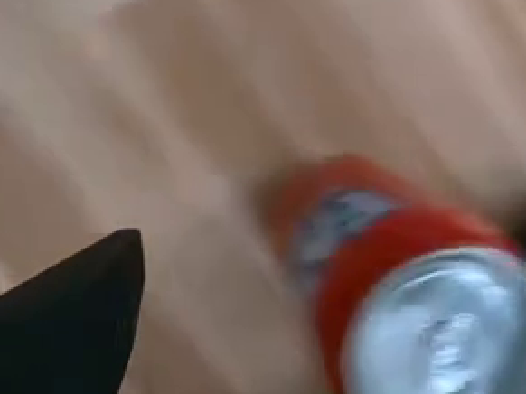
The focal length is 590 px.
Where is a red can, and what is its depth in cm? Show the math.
Pixel: (413, 300)
Edge pixels: (315, 334), (518, 251)
Size in pixels = √((518 − 315)² + (334 − 251)²) = 219 px
Actual size ≈ 5.7 cm
Distance from the camera = focal length × actual size / size in pixels = 590 × 5.7 / 219 = 15.4 cm
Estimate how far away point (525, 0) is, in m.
0.271
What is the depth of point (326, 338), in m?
0.155
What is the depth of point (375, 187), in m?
0.194
